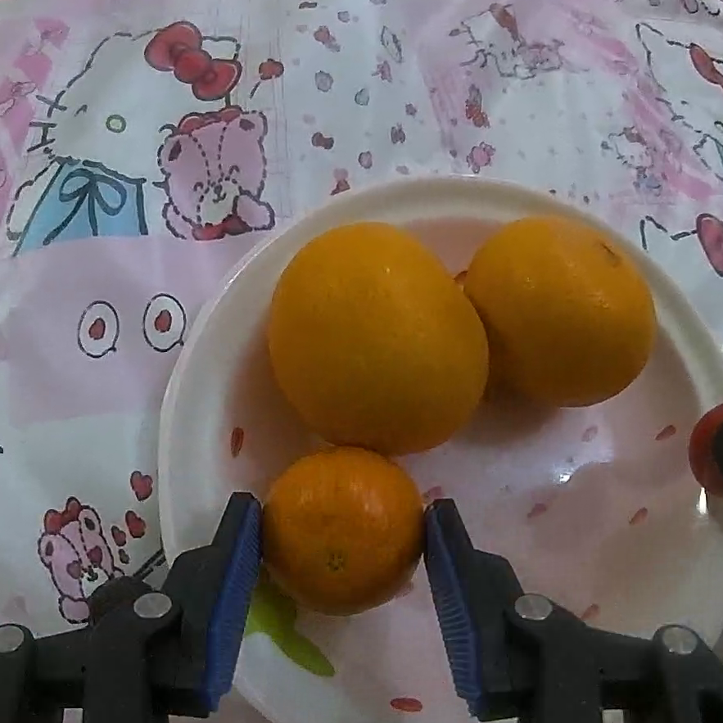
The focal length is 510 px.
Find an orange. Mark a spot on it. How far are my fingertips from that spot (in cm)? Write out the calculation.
Where the fingertips would meet: at (339, 515), depth ≈ 13.1 cm
Orange: at (376, 341), depth ≈ 11.6 cm
Ahead = object depth − fingertip depth = 11.6 − 13.1 = -1.5 cm
Right of the fingertips ≈ 0.8 cm
Down from the fingertips ≈ -4.5 cm
Distance = √(ahead² + right² + down²) = √((-1.5)² + 0.8² + (-4.5)²) = 4.8 cm
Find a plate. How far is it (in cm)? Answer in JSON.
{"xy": [598, 514], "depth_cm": 15.6}
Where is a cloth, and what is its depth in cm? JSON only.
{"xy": [48, 126], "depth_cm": 16.7}
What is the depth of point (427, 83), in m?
0.196
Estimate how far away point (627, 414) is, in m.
0.166
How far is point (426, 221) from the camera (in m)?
0.164
